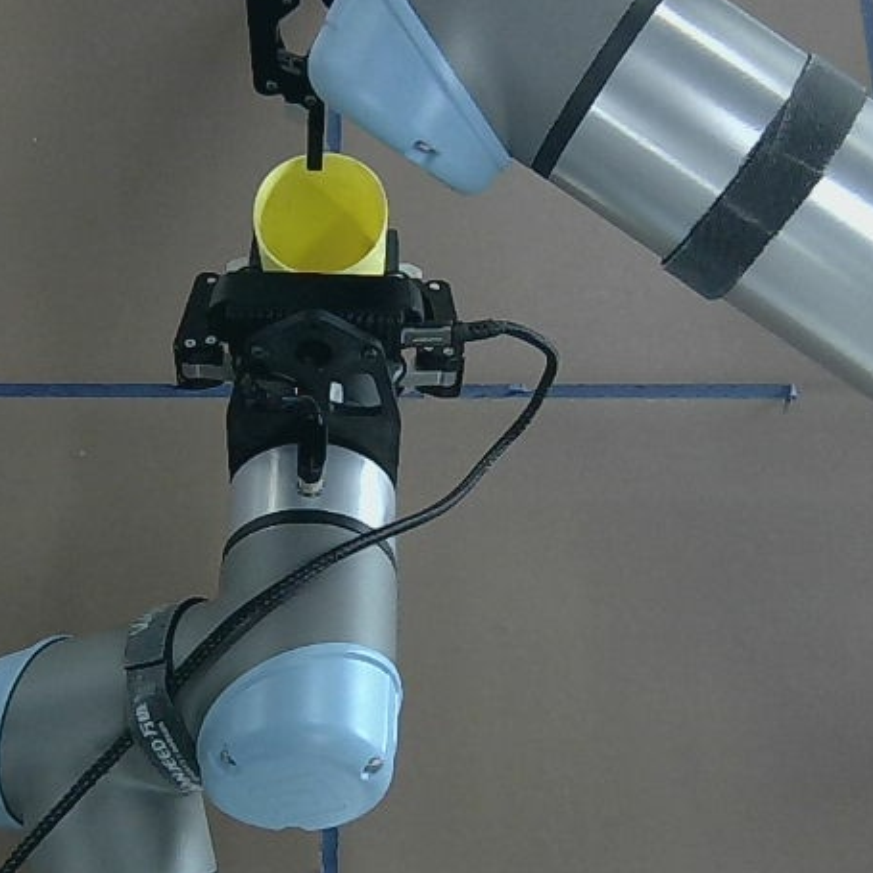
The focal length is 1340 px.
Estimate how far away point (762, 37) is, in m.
0.413
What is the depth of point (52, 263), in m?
0.933
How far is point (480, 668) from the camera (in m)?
0.830
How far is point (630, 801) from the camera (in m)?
0.801
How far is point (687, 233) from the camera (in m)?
0.420
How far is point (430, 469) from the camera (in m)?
0.879
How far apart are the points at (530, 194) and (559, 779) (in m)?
0.416
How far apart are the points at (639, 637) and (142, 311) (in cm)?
39.8
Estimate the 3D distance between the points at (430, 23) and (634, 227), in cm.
9.1
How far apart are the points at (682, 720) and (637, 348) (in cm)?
25.8
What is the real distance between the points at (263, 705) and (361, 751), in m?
0.040
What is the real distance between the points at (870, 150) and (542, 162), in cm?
9.9
